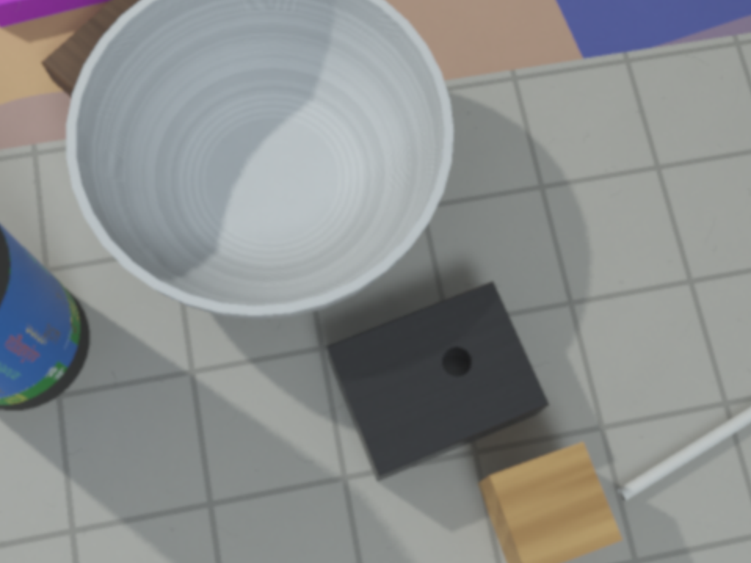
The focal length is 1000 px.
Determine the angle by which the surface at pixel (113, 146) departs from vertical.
About 30°

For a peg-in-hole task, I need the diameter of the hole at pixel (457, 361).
About 1 cm

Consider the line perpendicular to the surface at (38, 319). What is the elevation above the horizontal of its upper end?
About 0°

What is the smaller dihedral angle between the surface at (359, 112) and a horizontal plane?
About 38°

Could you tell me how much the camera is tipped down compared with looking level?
About 74°

